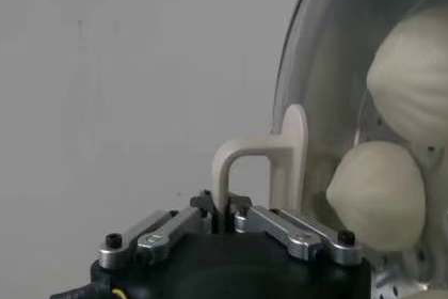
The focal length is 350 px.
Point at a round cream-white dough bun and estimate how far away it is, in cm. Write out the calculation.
Pixel: (445, 66)
Edge pixels: (443, 8), (443, 145)
Size in the image = 145 - 8 = 137 px
True size ~ 7.3 cm
Depth = focal length * true size / size in the image = 350 * 7.3 / 137 = 18.6 cm
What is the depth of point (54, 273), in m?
0.515
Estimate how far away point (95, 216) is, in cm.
50.1
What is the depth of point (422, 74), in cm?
18.0
